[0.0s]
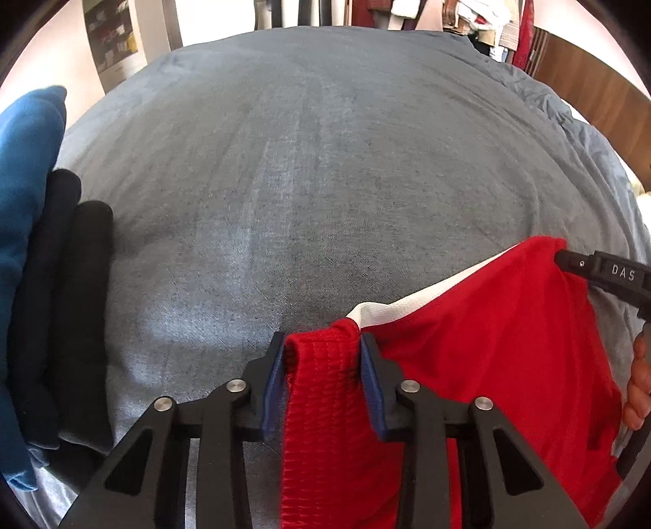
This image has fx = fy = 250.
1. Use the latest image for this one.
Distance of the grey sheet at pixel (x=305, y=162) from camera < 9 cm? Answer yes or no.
no
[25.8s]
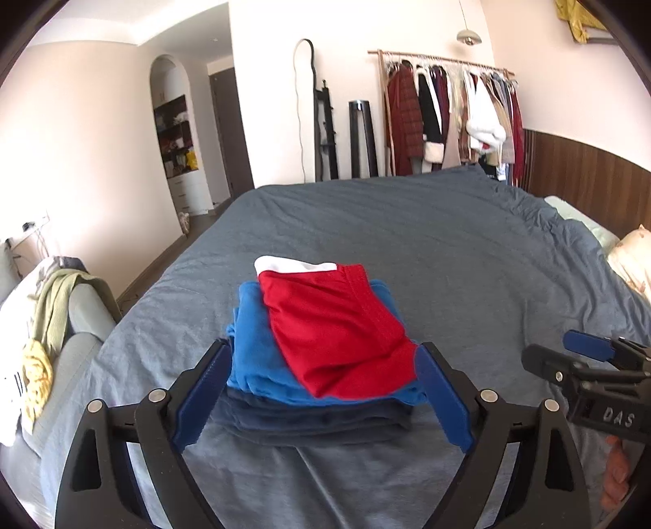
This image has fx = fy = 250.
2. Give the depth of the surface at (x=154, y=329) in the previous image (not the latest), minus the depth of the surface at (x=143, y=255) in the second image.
-172.4 cm
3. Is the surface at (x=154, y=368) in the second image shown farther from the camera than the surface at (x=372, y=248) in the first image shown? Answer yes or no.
yes
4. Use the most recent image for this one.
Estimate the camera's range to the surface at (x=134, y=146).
151.8 cm
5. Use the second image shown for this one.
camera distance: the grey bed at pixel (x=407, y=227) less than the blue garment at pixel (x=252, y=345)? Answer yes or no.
no
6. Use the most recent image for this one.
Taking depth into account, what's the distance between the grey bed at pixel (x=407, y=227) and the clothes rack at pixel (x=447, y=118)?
95.9 cm
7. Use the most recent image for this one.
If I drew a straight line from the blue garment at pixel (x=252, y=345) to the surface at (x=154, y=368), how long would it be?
32.1 cm
